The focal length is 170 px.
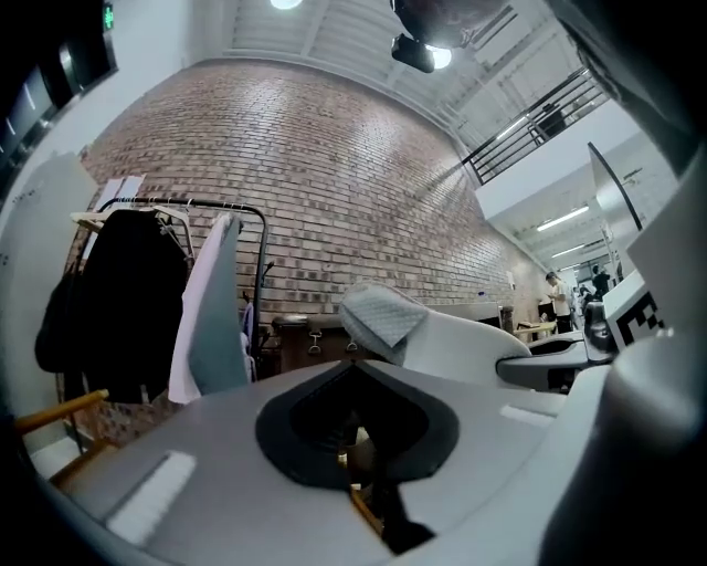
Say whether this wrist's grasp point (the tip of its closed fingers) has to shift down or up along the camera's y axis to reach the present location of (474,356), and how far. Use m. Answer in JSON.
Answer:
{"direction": "down", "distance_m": 0.036}

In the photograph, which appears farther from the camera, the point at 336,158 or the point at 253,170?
the point at 336,158

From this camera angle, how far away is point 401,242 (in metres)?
1.251

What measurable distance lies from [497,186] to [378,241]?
8.756ft

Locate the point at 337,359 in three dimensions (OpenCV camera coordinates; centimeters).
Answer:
(-4.5, 22.1, 43.7)

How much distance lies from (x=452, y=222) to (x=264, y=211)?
1.880 metres

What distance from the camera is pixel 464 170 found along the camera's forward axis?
2.575 meters

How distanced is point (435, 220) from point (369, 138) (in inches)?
46.10

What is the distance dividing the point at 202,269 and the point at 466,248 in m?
2.207

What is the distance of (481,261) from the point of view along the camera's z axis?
1811 millimetres

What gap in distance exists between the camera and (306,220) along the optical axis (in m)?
0.970

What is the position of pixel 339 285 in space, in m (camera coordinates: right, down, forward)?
(-0.080, 0.030, 0.954)

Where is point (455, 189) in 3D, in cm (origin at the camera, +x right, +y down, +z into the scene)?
(149.5, -133.7, 204.7)

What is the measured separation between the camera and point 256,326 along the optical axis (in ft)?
1.737

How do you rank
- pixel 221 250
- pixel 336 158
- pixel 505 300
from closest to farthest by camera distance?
1. pixel 221 250
2. pixel 336 158
3. pixel 505 300

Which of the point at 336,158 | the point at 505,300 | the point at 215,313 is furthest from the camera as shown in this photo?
the point at 505,300

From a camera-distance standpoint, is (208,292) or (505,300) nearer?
(208,292)

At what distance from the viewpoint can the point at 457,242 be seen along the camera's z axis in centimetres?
164.5

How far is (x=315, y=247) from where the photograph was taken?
3.121 feet

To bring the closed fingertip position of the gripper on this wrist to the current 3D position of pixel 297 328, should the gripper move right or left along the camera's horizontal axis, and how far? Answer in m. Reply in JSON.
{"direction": "left", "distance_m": 0.160}

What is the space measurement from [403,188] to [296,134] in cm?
110.3

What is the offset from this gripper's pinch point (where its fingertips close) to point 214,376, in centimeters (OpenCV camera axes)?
(-30.9, 15.5, 16.0)

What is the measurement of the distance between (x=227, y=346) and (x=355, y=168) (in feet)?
4.916

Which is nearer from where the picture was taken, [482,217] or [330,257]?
[330,257]

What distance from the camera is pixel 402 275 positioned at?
1167mm

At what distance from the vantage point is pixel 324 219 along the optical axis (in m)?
1.021

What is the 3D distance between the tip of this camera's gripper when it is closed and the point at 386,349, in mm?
137
